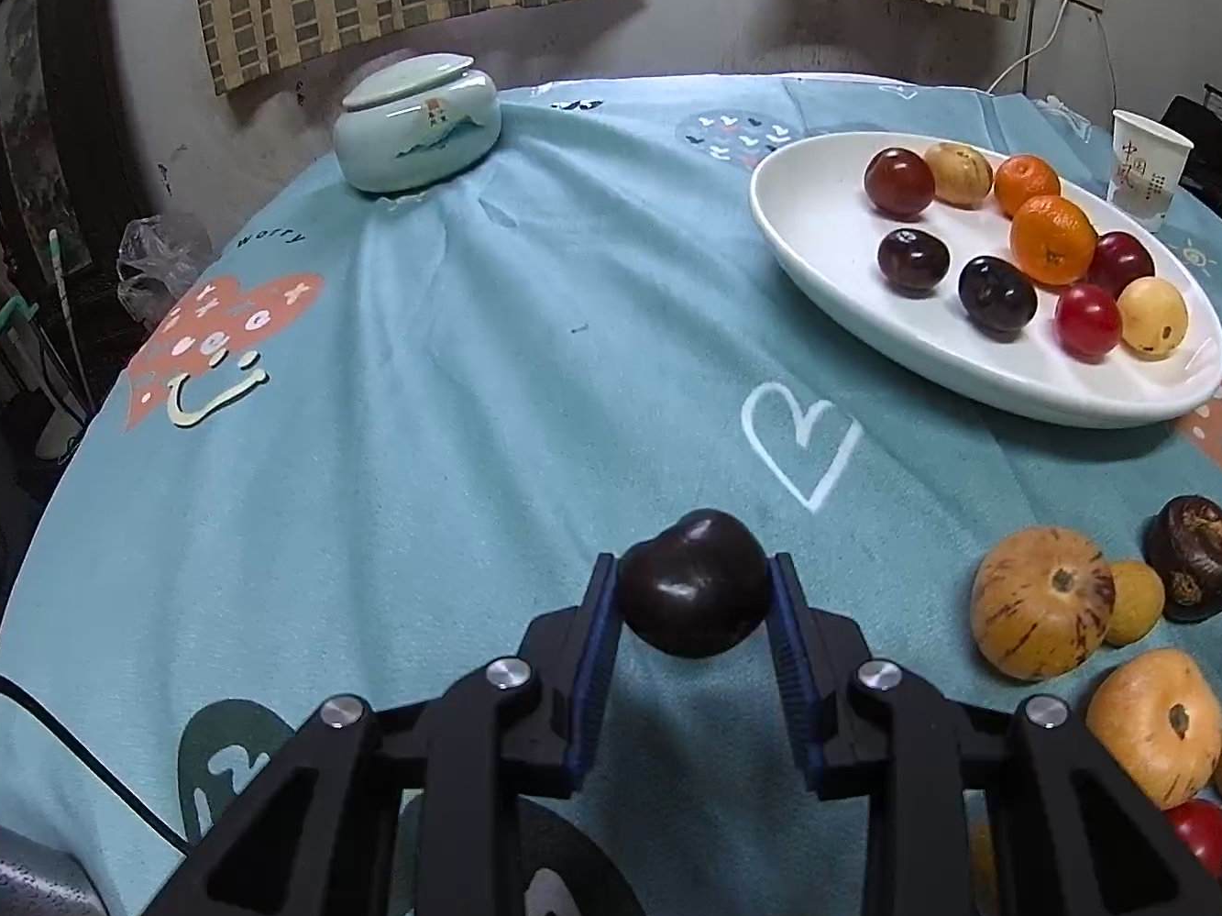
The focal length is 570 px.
Query: Sorting detections by x descending, would the lidded pale-green ceramic jar come after or before an object sitting exactly at the image centre?
Result: After.
Query: From the camera's view, would pushing the lidded pale-green ceramic jar on its left side make it slide toward the dark purple plum?
Result: Yes.
Query: Subtracting the camera distance of the lidded pale-green ceramic jar from that of the dark purple plum, is the result positive or negative?
Result: Negative.
Query: If someone subtracted the length of the dark purple plum from the length of the lidded pale-green ceramic jar and got a negative number, did they make an error?
Result: Yes.
